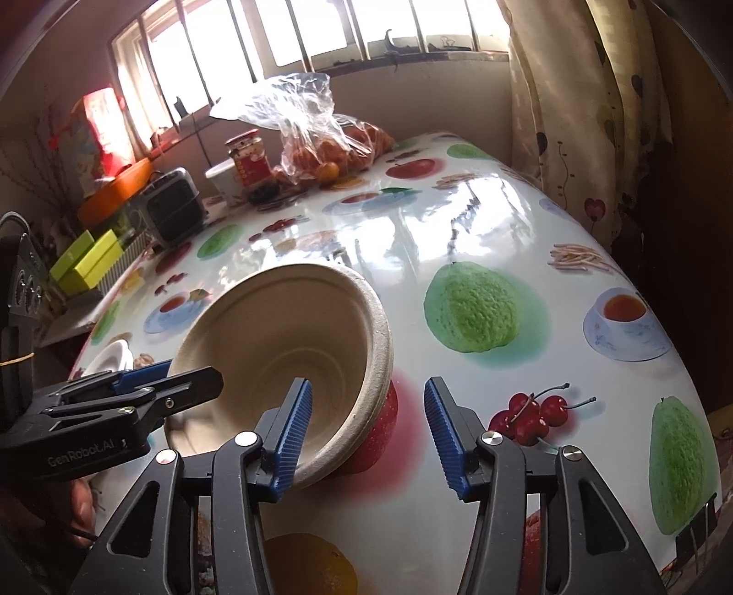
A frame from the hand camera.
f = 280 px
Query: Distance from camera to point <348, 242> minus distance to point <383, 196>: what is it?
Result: -0.067 metres
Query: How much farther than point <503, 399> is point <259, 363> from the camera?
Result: 0.030 metres
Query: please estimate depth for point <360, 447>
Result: 0.144 metres
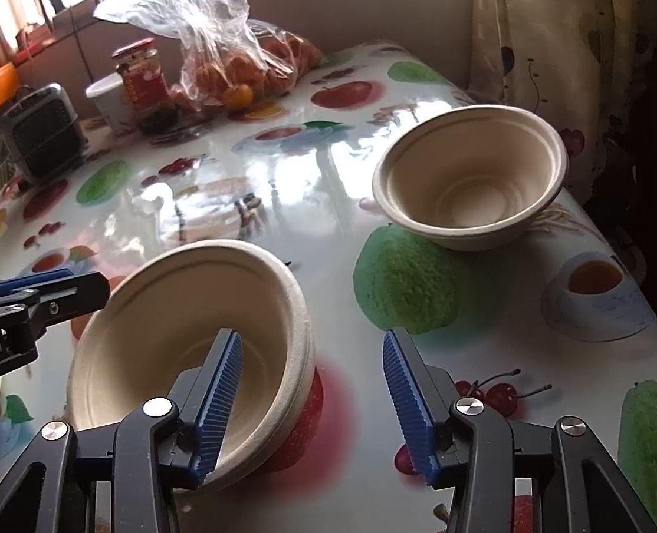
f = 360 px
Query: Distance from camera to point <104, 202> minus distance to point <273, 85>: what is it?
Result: -0.095 metres
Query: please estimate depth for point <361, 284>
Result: 0.228 metres
